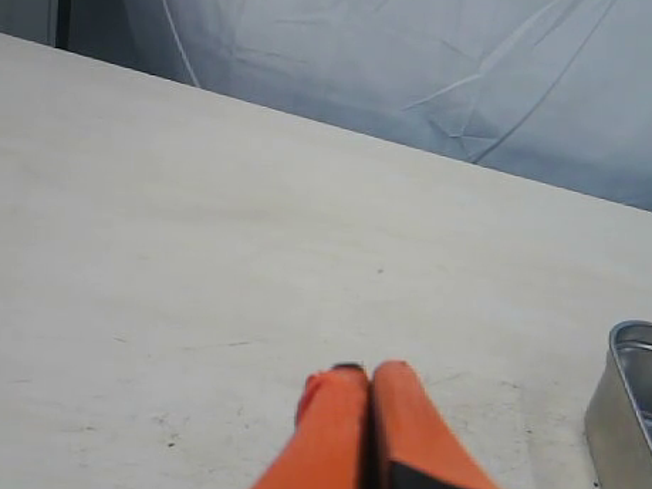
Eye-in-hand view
Tell me the distance from the viewpoint to the spot at pixel (x=547, y=51). (Unit: cm) Just the number.
70.0

Tell me the distance from the viewpoint to the spot at pixel (x=270, y=216). (Unit: cm) Just the number.
51.7

Tell me the distance from the viewpoint to the spot at pixel (x=418, y=189). (Unit: cm) Just the number.
62.0

Tell me the distance from the viewpoint to the spot at pixel (x=328, y=154). (Unit: cm) Just the number.
63.4

Tell me the distance from the viewpoint to the spot at pixel (x=90, y=168). (Unit: cm) Just the number.
51.0

Tell me the distance from the viewpoint to the spot at pixel (x=138, y=384). (Unit: cm) Just the number.
35.3

How far is the spot at pixel (x=68, y=488) from me, looking through this camera, in cm? Just the number.
29.9

